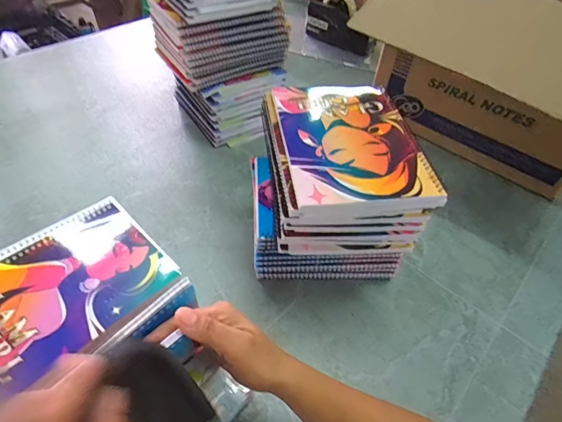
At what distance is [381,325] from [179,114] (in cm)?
57.6

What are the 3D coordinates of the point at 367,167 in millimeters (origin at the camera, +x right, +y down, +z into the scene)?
(89, -44, 369)

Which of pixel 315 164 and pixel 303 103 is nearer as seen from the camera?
pixel 315 164

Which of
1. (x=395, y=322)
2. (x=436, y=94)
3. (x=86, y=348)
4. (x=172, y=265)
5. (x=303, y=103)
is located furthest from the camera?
(x=436, y=94)

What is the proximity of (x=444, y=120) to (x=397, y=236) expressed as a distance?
428mm

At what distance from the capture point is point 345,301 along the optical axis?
500 millimetres

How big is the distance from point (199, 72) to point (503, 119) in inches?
20.83

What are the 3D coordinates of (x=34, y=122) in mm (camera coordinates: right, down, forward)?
(-505, -180, 737)

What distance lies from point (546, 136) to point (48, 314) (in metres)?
0.755

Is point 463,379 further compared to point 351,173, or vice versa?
point 463,379

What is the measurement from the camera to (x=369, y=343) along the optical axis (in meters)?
0.466

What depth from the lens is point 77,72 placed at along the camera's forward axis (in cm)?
87.7

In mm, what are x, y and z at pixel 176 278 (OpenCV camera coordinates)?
(-110, 71, 379)

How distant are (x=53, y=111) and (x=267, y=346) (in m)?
0.750

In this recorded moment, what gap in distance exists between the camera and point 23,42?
79.53 inches

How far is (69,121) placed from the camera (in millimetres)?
754

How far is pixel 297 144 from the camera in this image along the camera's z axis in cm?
38.2

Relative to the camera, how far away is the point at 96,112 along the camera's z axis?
0.788 metres

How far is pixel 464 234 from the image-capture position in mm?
599

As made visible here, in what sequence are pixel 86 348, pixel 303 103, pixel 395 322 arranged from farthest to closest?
pixel 395 322 > pixel 303 103 > pixel 86 348

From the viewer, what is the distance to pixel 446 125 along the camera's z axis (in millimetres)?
722

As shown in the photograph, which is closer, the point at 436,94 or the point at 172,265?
the point at 172,265

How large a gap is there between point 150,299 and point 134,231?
9.5cm
